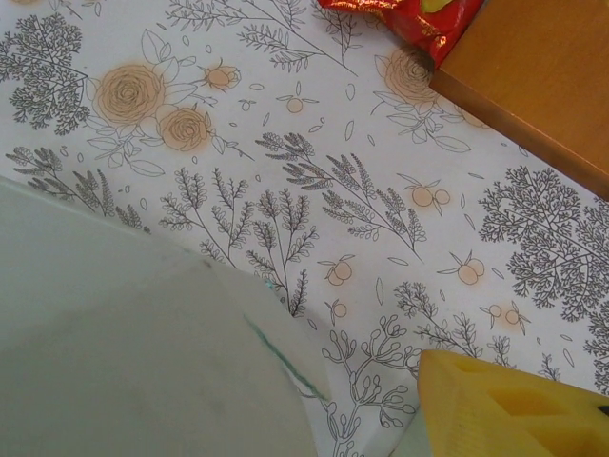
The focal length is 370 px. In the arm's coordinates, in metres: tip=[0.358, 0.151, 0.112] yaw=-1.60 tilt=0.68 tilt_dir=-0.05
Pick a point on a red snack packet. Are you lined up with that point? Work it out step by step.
Red snack packet: pixel (434, 32)
Going straight down, the gripper lands at: (307, 345)
Offset right in the picture ≈ 0.069 m
Offset up in the picture ≈ 0.157 m
Picture right, in the arm's axes = (cos(yaw), sin(yaw)) = (cos(-1.60), sin(-1.60)) = (-0.029, -1.000)
Picture up, in the arm's axes = (-sin(yaw), cos(yaw)) = (1.000, -0.029)
Move = offset right × picture right + offset up × picture up = 0.069 × (-0.029, -1.000) + 0.157 × (1.000, -0.029) = (0.155, -0.074) m
Goal = tip + move = (0.358, 0.151) + (0.155, -0.074) = (0.513, 0.077) m
Length of the move = √(0.155² + (-0.074)²) = 0.172 m
Lined up (within 0.02 m)? 0.172 ≥ 0.02, so no
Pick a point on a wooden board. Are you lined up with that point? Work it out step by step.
Wooden board: pixel (527, 69)
Going straight down, the gripper lands at: (307, 345)
Offset right in the picture ≈ 0.124 m
Offset up in the picture ≈ 0.143 m
Picture right, in the arm's axes = (cos(yaw), sin(yaw)) = (cos(-1.60), sin(-1.60)) = (-0.029, -1.000)
Picture up, in the arm's axes = (-sin(yaw), cos(yaw)) = (1.000, -0.029)
Move = offset right × picture right + offset up × picture up = 0.124 × (-0.029, -1.000) + 0.143 × (1.000, -0.029) = (0.139, -0.128) m
Goal = tip + move = (0.358, 0.151) + (0.139, -0.128) = (0.497, 0.023) m
Length of the move = √(0.139² + (-0.128)²) = 0.189 m
Lined up (within 0.02 m)? 0.189 ≥ 0.02, so no
